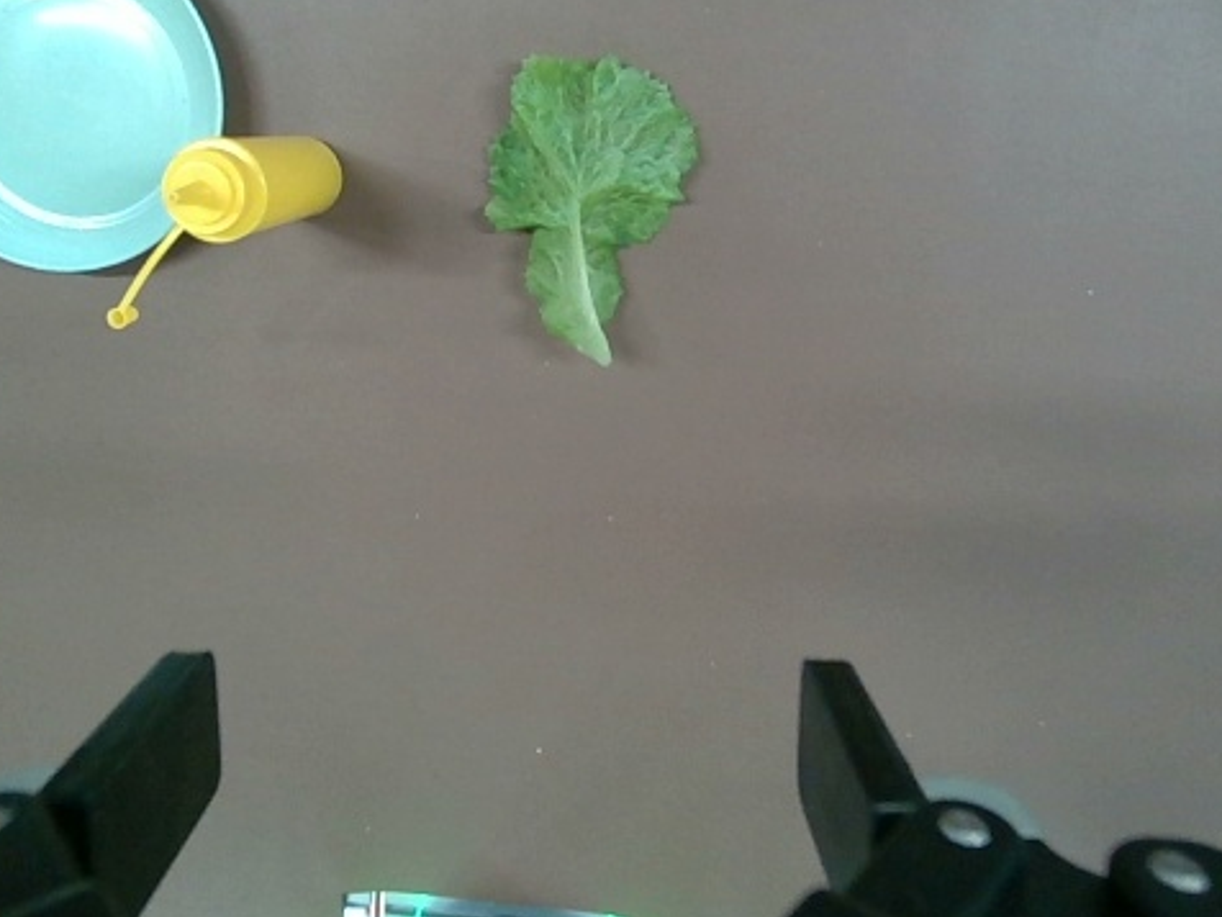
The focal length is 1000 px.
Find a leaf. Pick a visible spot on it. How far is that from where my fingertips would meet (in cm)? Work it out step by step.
Where the fingertips would meet: pixel (518, 682), depth ≈ 16.4 cm
Leaf: pixel (591, 160), depth ≈ 56.3 cm
Forward = object depth - fingertip depth = 56.3 - 16.4 = 39.9 cm
Right of the fingertips ≈ 1.5 cm
Down from the fingertips ≈ -15.0 cm
Distance = √(forward² + right² + down²) = √(39.9² + 1.5² + (-15.0)²) = 42.7 cm
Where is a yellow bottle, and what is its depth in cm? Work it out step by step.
Pixel: (232, 188)
Edges: (175, 159), (225, 243)
Apparent span = √((225 - 175)² + (243 - 159)²) = 98 px
Physical span ≈ 4.2 cm
Distance = focal length · physical span / apparent span = 1000 · 4.2 / 98 = 42.9 cm
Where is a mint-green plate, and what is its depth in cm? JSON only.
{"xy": [50, 65], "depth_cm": 57.2}
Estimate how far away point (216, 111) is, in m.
0.558
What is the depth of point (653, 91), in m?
0.564
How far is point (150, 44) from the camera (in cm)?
56.6
